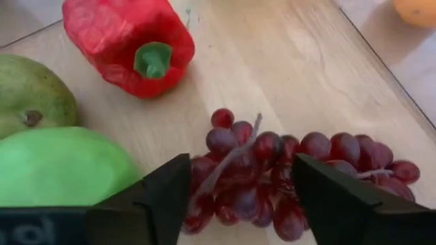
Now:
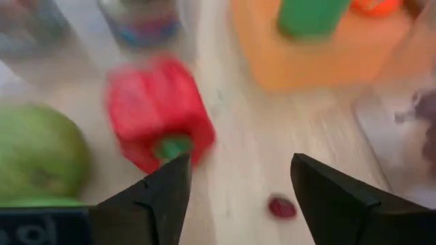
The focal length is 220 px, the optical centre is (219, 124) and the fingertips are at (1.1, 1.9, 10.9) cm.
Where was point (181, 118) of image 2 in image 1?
[150, 20]
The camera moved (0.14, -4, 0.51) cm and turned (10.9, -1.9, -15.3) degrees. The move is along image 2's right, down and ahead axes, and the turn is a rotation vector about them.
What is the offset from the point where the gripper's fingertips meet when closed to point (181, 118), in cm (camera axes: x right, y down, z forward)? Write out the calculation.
Match in image 1: (150, 20)
Lens distortion: small
With the camera's turn undone = (150, 20) rotated by (-10.9, 1.9, 15.3) degrees = (185, 56)
Parallax in y = 56 − 118 = -62 px
Pixels from centre = 56 − 124 = -68 px
Depth = (focal length × move down − pixels from centre × move ahead) / parallax = (220 × (-4) − (-68) × 0.51) / (-62) = (-880 − (-34.68)) / (-62) = -845.32 / (-62) = 13.6 cm
Right of the camera = (x − centre x) × depth / focal length = (181 − 219) × 13.6 / 220 = -2.3 cm
Down from the camera = (y − centre y) × depth / focal length = (118 − 124) × 13.6 / 220 = -0.4 cm
From the fingertips = (right, down, depth) − fingertips = (-2.3, -0.4, 13.6) − (1.1, 1.9, 10.9) = (-3.4, -2.3, 2.7) cm
Would closing now pinch that exact spot? no
